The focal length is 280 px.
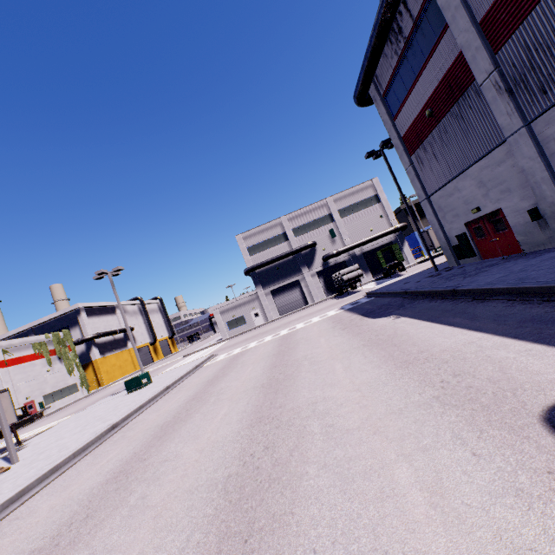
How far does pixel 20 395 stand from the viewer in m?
35.8

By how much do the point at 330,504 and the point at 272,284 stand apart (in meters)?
41.8

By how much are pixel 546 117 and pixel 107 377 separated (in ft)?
205

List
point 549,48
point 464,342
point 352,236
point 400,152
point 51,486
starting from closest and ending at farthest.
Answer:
point 464,342 → point 51,486 → point 549,48 → point 400,152 → point 352,236

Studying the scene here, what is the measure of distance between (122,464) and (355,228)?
42898 mm

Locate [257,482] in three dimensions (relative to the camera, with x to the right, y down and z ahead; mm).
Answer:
(-300, 3155, 4270)

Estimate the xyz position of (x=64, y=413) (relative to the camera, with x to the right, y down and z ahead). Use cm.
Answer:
(-2306, 1470, 3006)

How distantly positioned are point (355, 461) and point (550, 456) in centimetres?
212

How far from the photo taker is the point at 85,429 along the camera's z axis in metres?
13.3

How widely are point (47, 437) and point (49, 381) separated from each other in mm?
32066

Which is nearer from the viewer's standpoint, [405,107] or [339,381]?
[339,381]

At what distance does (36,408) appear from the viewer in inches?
1463

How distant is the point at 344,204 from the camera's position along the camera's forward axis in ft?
148

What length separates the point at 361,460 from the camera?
3.82m

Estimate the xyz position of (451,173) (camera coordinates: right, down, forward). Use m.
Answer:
(9.82, -5.90, 15.68)

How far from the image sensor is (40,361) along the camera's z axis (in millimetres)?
40094

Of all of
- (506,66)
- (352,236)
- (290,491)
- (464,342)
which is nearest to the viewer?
(290,491)

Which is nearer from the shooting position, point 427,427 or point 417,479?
point 417,479

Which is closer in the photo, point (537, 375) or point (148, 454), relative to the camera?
point (537, 375)

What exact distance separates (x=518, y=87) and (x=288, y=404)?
14066 millimetres

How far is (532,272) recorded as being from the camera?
896cm

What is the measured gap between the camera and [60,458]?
380 inches

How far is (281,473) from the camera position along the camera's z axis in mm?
4273
